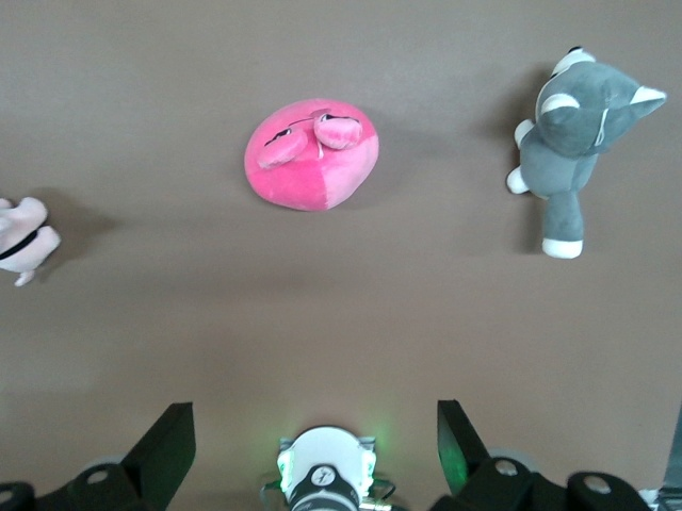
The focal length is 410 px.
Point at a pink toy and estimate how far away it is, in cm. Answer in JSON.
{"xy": [313, 151], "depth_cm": 49.6}
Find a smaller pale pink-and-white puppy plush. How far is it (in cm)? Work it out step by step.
Location: (27, 244)
Opposite edges: (30, 197), (30, 280)
Span in the image = 280 - 197 = 83 px
True span ~ 14.0 cm
Depth = focal length * true span / span in the image = 410 * 14.0 / 83 = 69.2 cm
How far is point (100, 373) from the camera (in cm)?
75.8
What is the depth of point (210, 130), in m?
0.643
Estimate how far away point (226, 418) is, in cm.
78.6
